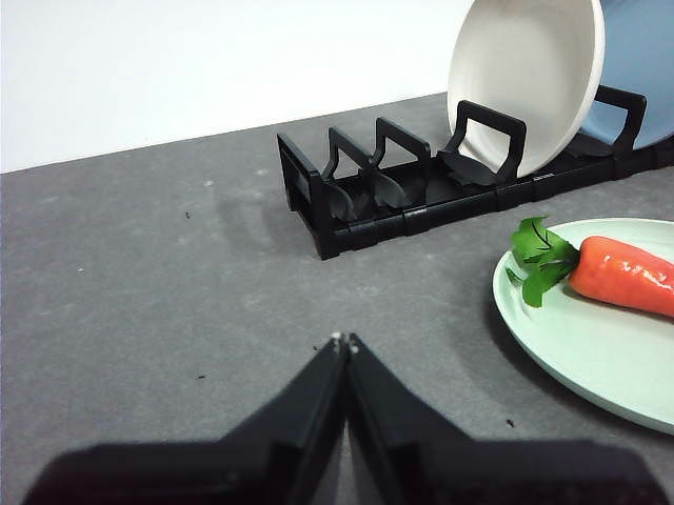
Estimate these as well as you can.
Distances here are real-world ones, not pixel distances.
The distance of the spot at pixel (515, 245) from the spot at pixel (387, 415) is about 27.6 centimeters.
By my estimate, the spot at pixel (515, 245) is 33.7 centimeters from the camera.
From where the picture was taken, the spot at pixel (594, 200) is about 44.9 centimeters away.
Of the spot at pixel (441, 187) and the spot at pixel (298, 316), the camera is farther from the spot at pixel (441, 187).
